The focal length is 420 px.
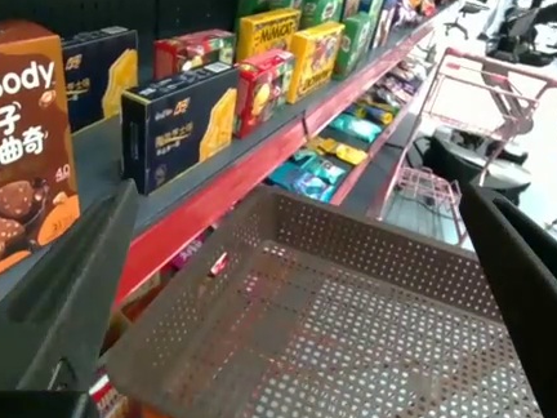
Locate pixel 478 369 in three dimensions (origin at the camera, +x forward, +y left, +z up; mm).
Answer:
(554, -261, -209)

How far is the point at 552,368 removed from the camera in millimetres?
82

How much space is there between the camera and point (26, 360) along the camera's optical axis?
0.069 meters

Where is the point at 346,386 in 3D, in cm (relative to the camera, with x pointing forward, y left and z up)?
(50.3, -8.0, -21.0)

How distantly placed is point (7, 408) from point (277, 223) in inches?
24.21

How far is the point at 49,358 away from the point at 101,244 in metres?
0.031

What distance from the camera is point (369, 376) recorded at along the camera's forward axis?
1.706 ft

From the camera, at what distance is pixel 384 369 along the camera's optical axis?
532mm

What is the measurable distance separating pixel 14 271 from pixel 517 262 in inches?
14.19

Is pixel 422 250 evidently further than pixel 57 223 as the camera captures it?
Yes

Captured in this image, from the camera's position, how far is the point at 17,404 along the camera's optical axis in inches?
2.43

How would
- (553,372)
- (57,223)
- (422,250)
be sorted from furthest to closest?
(422,250) → (57,223) → (553,372)

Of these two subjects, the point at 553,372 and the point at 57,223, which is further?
the point at 57,223

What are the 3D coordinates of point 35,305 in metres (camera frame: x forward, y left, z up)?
(0.082, 0.048, -0.019)

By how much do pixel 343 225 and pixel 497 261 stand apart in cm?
54.6

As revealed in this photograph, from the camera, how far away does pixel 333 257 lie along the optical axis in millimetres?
669

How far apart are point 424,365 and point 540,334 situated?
51.6 cm

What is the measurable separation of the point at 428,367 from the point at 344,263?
190 millimetres

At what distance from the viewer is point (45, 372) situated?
0.072m

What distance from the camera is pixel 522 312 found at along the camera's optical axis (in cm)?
9.2

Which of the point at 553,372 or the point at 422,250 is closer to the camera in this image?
the point at 553,372

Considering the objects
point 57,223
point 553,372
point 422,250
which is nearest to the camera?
point 553,372

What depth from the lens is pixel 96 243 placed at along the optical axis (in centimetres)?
9.7
